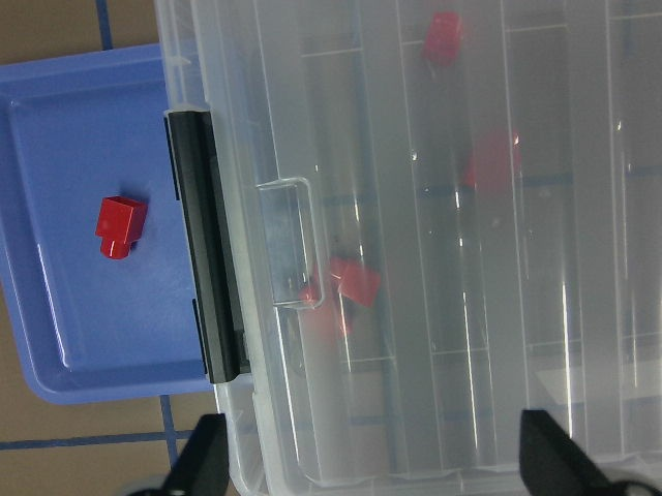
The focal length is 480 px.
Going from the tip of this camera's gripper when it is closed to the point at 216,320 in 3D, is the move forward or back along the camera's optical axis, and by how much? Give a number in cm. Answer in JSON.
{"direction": "forward", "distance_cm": 14.9}

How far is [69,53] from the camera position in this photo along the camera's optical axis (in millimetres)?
449

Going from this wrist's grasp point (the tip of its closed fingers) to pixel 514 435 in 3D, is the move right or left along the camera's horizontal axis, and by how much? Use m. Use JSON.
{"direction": "right", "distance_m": 0.102}

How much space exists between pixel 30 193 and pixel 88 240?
71 mm

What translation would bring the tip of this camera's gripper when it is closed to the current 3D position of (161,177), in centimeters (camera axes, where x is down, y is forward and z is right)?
(-12.8, 30.3, -17.8)

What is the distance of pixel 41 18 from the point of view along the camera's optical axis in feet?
1.459

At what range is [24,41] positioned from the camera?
0.448 meters

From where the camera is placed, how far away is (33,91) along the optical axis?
44.3 centimetres

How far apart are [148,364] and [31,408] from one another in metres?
0.141

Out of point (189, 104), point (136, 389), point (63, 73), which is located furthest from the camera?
point (136, 389)

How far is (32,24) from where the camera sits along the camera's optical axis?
1.462 ft

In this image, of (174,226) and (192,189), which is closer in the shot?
(192,189)

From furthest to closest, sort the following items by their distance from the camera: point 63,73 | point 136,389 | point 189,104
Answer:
point 136,389 → point 63,73 → point 189,104

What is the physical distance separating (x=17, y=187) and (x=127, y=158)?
0.111 metres

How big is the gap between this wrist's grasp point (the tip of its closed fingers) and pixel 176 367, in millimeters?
377

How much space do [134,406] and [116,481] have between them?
0.306 feet

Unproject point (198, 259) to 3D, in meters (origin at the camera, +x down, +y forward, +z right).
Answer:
(0.006, 0.301, -0.085)

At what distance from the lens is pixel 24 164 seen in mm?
465

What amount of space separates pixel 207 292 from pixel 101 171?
238 millimetres

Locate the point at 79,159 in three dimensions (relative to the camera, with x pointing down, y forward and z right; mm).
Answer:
(-87, 463, -246)

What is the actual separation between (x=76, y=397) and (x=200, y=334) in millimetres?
252

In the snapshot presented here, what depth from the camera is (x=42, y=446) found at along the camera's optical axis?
518 millimetres

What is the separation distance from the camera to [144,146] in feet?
1.505

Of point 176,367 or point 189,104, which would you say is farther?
point 176,367

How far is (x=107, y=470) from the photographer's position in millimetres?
520

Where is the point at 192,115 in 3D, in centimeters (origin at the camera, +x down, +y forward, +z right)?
(-8.2, 29.0, -8.5)

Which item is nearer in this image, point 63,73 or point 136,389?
point 63,73
